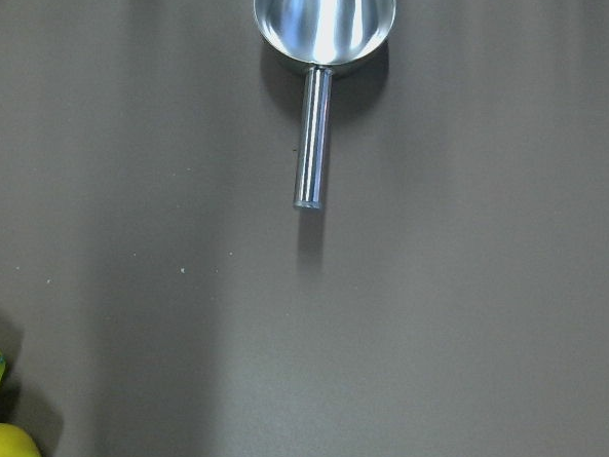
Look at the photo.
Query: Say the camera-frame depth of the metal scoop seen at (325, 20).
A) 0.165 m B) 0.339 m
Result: B) 0.339 m
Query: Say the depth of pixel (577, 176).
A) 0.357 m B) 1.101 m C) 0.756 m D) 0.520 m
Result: A) 0.357 m
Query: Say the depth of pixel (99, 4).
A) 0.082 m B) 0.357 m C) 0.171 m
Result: B) 0.357 m
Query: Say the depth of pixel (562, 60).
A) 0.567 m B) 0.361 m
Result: B) 0.361 m
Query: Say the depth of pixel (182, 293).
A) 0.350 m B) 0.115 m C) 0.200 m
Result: A) 0.350 m
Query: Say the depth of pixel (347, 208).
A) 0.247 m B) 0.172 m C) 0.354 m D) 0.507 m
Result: C) 0.354 m
